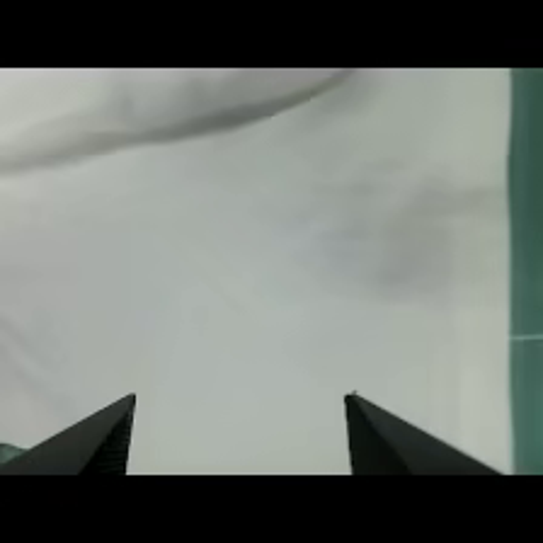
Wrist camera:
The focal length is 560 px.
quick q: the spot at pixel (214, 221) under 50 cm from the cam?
Yes.
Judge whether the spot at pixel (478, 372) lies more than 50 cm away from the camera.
No.
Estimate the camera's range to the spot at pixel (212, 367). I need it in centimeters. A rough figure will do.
30 cm.
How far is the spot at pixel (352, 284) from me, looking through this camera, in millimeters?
234 mm.
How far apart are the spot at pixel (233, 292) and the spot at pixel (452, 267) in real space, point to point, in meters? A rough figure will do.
0.11 m.
